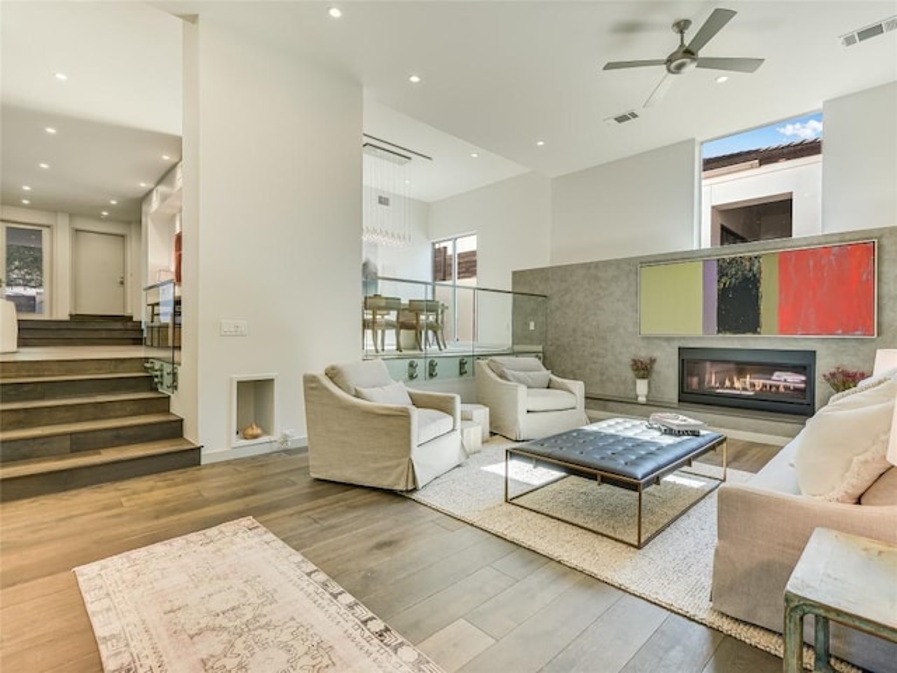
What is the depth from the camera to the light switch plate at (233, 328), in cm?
380.3
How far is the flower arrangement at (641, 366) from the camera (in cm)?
587.1
